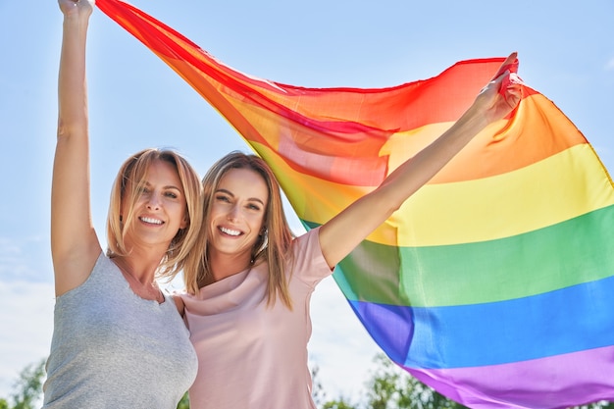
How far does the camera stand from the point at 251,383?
365cm

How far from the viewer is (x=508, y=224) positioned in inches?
181

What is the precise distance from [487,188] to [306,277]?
4.45 ft

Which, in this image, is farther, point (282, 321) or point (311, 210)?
point (311, 210)

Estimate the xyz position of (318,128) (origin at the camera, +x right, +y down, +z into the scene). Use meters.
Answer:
(0.07, -0.45, 4.59)

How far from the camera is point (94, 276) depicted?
3271 mm

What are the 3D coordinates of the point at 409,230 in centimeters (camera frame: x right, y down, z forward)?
(61, 16, 462)

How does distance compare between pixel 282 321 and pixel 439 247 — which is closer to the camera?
pixel 282 321

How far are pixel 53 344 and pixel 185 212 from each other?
95 centimetres

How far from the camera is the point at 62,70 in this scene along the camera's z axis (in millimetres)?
3227

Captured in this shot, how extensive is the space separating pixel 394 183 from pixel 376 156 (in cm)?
76

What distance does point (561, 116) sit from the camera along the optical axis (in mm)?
4430

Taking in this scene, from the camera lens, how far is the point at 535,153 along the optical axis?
4527mm

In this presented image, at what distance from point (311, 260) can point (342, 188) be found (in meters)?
0.77

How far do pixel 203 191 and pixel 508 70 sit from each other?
5.61ft

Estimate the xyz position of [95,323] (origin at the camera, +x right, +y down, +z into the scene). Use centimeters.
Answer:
(-85, 48, 313)

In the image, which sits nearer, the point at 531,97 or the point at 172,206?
the point at 172,206

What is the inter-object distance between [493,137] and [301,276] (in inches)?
58.5

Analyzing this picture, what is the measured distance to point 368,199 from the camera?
3.85 metres

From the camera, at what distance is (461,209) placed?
4648 mm

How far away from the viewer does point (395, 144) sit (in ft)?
15.0
